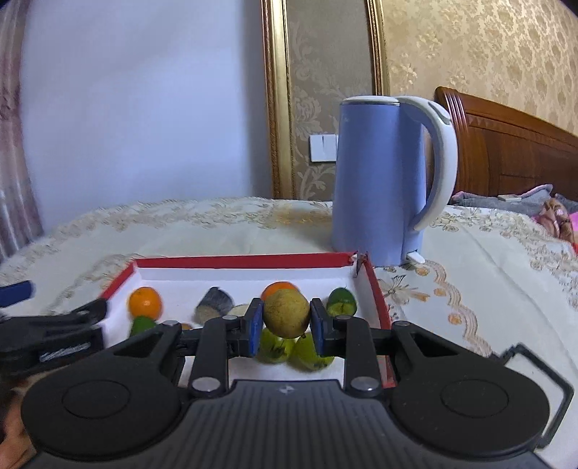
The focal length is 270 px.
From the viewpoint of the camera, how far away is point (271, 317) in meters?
0.13

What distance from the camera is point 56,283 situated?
0.35 m

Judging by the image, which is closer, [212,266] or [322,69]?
[212,266]

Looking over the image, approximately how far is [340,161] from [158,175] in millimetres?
825

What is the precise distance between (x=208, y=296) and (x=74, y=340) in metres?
0.16

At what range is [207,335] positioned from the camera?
80mm

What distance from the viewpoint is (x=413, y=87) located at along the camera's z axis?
31.84 inches

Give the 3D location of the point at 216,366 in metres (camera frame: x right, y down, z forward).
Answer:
(-0.018, 0.033, 0.065)

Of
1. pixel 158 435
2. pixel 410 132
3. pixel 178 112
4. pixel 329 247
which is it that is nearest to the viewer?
pixel 158 435

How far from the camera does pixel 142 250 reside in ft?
1.48

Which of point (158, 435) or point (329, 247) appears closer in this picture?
point (158, 435)

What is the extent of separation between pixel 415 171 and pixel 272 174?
618mm

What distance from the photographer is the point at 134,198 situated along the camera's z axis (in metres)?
0.97

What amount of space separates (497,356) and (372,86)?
2.850 ft

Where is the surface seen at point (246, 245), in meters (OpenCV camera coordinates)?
(-0.066, 0.007, 0.450)

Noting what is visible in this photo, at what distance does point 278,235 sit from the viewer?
0.48 meters

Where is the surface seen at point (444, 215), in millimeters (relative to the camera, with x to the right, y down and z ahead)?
(350, -55, 521)

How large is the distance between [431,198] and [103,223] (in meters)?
0.73

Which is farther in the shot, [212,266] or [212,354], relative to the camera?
[212,266]

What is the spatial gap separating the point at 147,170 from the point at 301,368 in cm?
98.2

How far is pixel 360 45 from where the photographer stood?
0.71 m

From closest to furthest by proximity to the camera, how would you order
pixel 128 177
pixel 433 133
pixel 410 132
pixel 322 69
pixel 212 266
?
pixel 433 133
pixel 410 132
pixel 212 266
pixel 322 69
pixel 128 177

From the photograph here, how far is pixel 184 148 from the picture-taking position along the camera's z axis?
0.92 meters
